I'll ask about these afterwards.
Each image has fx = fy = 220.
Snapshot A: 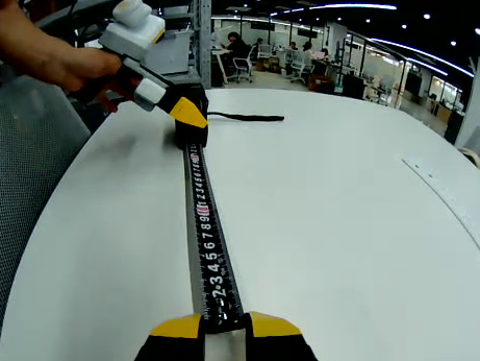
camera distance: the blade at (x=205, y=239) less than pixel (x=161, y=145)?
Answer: yep
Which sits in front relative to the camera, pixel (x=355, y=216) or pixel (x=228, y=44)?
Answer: pixel (x=355, y=216)
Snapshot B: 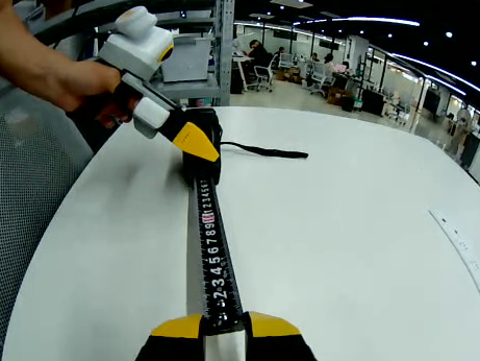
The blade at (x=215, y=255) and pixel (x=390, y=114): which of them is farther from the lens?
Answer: pixel (x=390, y=114)
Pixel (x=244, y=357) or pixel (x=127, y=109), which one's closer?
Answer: pixel (x=244, y=357)
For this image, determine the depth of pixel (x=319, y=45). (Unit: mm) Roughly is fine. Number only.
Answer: 5318
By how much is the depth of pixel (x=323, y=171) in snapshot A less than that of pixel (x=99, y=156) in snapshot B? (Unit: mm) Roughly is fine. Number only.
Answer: 68
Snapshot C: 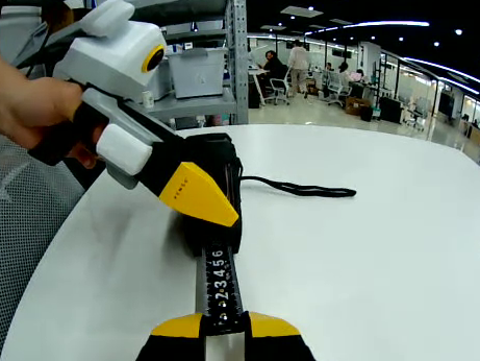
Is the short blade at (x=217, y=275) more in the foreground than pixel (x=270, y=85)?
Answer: yep
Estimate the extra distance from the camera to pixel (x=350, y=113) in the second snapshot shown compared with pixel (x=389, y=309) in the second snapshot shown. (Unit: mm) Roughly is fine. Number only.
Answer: 3887
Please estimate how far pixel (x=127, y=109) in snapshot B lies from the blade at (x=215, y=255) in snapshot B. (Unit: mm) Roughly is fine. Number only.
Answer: 190
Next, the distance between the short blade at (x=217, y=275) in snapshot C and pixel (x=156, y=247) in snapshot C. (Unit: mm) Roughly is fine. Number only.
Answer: 83
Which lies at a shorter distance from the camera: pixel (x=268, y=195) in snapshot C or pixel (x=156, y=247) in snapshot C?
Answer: pixel (x=156, y=247) in snapshot C
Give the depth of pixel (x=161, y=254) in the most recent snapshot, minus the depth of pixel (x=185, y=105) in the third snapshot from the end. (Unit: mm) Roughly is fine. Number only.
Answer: -69
